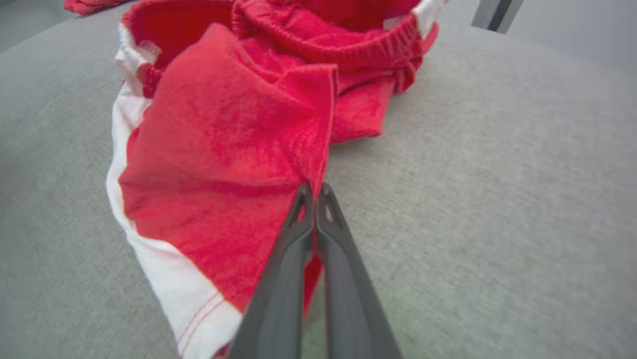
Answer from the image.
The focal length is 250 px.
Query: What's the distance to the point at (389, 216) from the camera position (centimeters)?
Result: From the lens, the point at (389, 216) is about 12.2 centimeters away.
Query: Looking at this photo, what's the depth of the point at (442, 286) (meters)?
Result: The point at (442, 286) appears at a camera distance of 0.103 meters.
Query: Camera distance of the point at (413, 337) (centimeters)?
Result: In this image, the depth of the point at (413, 337) is roughly 9.5 centimeters.
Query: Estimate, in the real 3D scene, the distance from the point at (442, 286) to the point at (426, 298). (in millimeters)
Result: The point at (442, 286) and the point at (426, 298) are 9 millimeters apart.
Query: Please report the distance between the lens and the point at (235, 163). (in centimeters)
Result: In this image, the depth of the point at (235, 163) is roughly 11.7 centimeters.
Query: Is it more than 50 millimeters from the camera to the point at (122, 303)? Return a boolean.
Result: True
